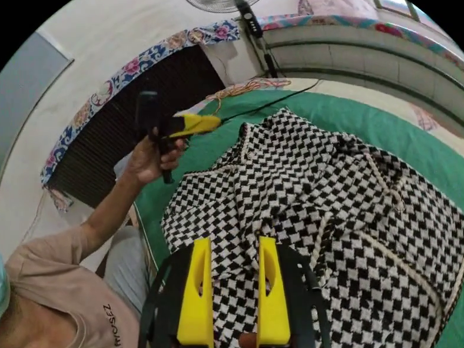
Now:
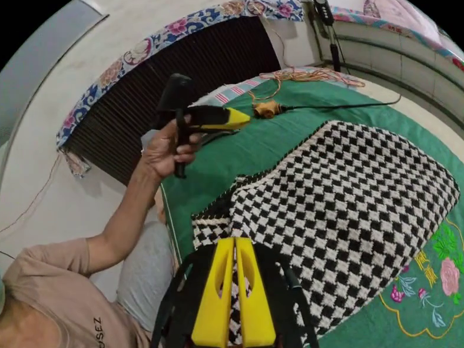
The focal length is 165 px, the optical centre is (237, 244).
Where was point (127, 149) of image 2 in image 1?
[103, 181]
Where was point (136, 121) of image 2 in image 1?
[108, 155]
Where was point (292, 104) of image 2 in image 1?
[228, 116]
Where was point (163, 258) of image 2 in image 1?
[138, 251]
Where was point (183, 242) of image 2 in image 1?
[152, 235]
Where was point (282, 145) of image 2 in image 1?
[219, 147]
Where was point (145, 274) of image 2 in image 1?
[124, 266]
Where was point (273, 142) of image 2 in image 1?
[213, 147]
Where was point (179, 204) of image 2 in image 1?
[148, 210]
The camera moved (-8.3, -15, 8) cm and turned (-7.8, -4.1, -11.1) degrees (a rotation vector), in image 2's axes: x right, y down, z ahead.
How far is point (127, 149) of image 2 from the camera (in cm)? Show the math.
Match in image 1: (103, 181)
Lens distortion: too large to triangulate
Depth: about 87.6 cm
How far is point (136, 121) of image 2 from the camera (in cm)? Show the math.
Match in image 1: (108, 155)
Lens distortion: too large to triangulate
Depth: about 76.0 cm
